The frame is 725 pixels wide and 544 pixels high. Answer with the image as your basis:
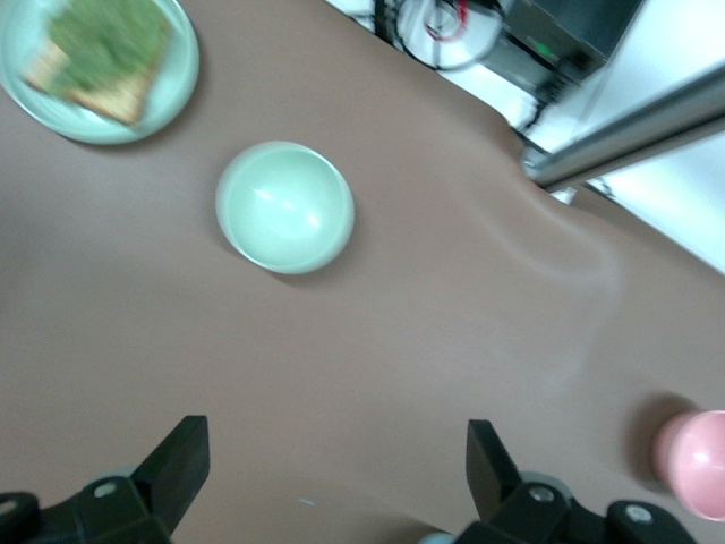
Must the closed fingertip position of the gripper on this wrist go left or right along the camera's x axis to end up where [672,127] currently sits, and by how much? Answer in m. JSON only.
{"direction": "right", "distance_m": 0.242}

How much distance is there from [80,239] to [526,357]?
0.542 meters

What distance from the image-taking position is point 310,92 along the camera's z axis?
0.524 m

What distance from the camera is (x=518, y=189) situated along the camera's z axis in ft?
1.852

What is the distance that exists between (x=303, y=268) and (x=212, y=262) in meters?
0.114

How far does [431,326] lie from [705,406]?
0.411 meters

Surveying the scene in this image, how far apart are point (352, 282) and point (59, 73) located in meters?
0.379

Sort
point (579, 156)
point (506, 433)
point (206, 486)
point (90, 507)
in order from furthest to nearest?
point (506, 433)
point (206, 486)
point (579, 156)
point (90, 507)

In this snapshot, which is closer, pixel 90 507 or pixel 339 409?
pixel 90 507

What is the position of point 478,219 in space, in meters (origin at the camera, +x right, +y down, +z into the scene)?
(0.142, -0.073, 0.554)

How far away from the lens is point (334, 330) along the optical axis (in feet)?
1.703

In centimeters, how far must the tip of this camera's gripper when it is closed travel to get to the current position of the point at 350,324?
35.8

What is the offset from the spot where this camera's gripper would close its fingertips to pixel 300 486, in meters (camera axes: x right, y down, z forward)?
(-0.065, 0.181, 0.341)

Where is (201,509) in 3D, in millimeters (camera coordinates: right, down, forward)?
(-185, 260, 487)

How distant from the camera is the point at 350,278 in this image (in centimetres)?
52.4

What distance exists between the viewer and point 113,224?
0.483 metres

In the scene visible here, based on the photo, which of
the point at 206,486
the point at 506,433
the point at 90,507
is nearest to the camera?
the point at 90,507

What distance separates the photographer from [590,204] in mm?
581

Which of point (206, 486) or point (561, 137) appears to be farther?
point (561, 137)

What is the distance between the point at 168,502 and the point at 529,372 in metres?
0.514

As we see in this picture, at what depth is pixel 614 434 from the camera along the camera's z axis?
576mm

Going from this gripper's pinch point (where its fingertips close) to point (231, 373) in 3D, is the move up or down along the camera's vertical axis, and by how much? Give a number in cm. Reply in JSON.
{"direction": "down", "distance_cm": 4.7}

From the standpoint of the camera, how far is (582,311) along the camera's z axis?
1.885ft

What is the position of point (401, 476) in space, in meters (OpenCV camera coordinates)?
(0.043, 0.240, 0.526)

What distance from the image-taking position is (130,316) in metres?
0.482

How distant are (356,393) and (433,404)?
0.316 feet

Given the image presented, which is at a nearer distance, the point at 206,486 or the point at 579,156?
the point at 579,156
